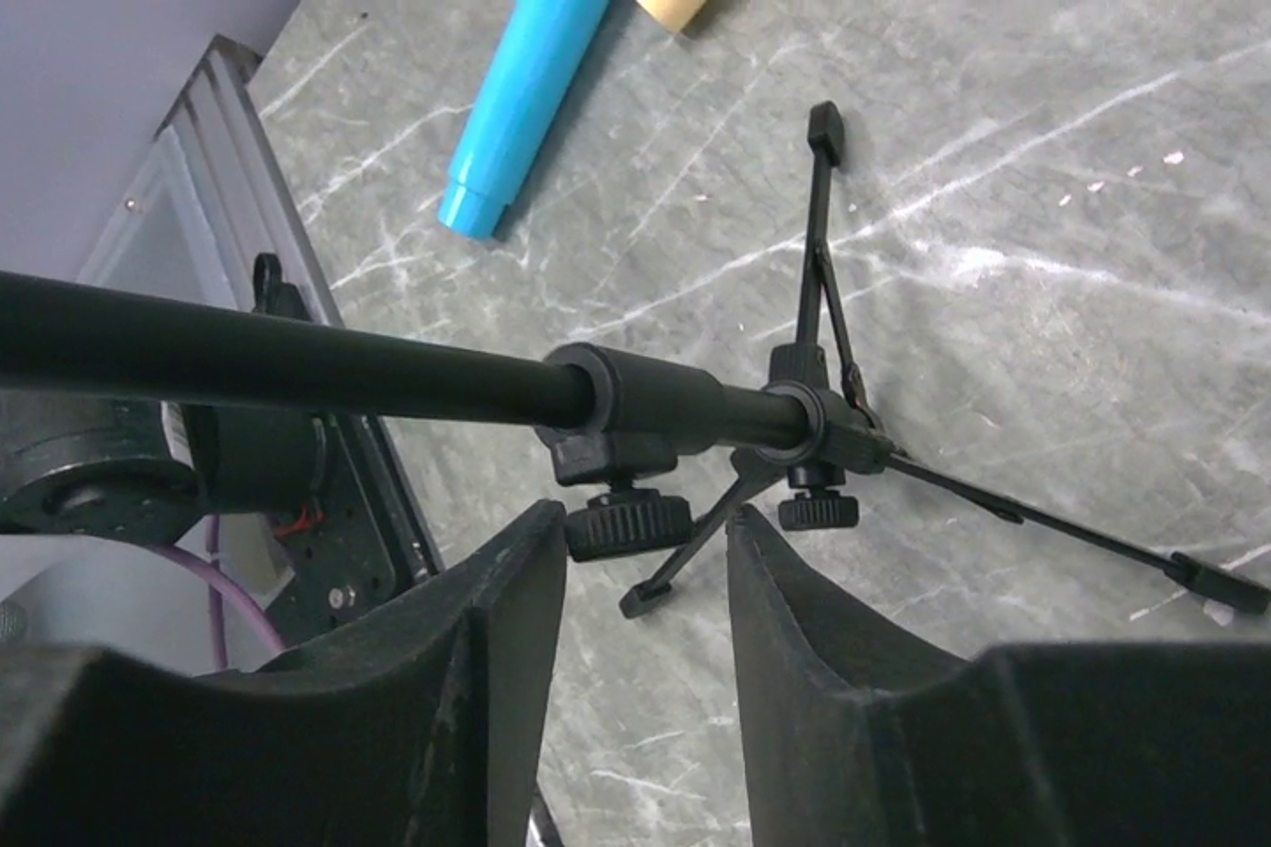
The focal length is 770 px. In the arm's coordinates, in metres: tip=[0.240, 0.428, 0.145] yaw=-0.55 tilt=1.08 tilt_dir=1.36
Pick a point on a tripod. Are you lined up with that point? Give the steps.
Tripod: pixel (11, 330)
Going straight down, the gripper lands at: (866, 512)
Error right in the picture ≈ 0.000 m
Error up in the picture ≈ 0.017 m
Picture right, in the arm's axes = (cos(yaw), sin(yaw)) = (cos(-0.55), sin(-0.55)) = (0.853, -0.523)
Picture up, in the arm's axes = (-sin(yaw), cos(yaw)) = (0.523, 0.853)
Move = error right × picture right + error up × picture up = 0.000 × (0.853, -0.523) + 0.017 × (0.523, 0.853) = (0.009, 0.015) m
New position = tip + move = (0.240, 0.428) + (0.009, 0.015) = (0.249, 0.443) m
Length of the move = √(0.009² + 0.015²) = 0.017 m
Lined up (within 0.02 m)? 0.017 < 0.02, so yes
